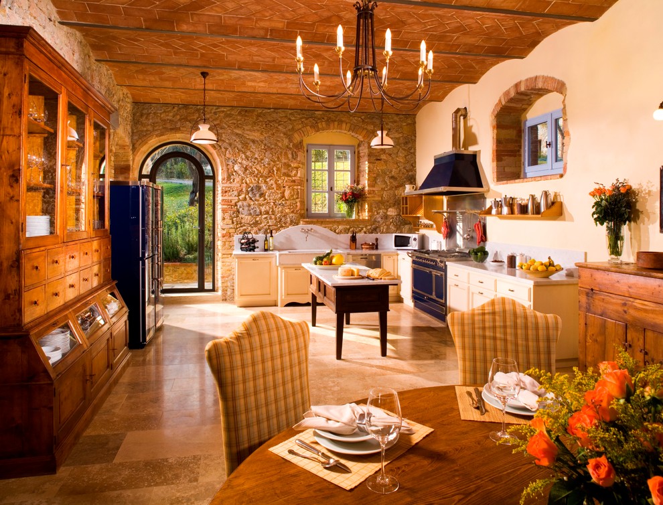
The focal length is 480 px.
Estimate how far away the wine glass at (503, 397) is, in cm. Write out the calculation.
Opposite edges: (504, 358), (500, 443)
Actual size ≈ 27.0 cm
Size in the image = √((504 − 500)² + (443 − 358)²) = 85 px
Depth = focal length × actual size ÷ size in the image = 480 × 27.0 ÷ 85 = 152.5 cm
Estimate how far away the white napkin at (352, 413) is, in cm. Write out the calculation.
Opposite edges: (293, 427), (409, 425)
Actual size ≈ 37.6 cm
Size in the image = √((409 − 293)² + (427 − 425)²) = 116 px
Depth = focal length × actual size ÷ size in the image = 480 × 37.6 ÷ 116 = 155.6 cm
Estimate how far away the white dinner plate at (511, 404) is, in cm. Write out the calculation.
Opposite edges: (482, 391), (535, 414)
Actual size ≈ 20.4 cm
Size in the image = √((535 − 482)² + (414 − 391)²) = 58 px
Depth = focal length × actual size ÷ size in the image = 480 × 20.4 ÷ 58 = 168.8 cm
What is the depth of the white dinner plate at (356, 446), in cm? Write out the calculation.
Opposite edges: (313, 432), (395, 443)
Actual size ≈ 25.1 cm
Size in the image = √((395 − 313)² + (443 − 432)²) = 83 px
Depth = focal length × actual size ÷ size in the image = 480 × 25.1 ÷ 83 = 145.2 cm
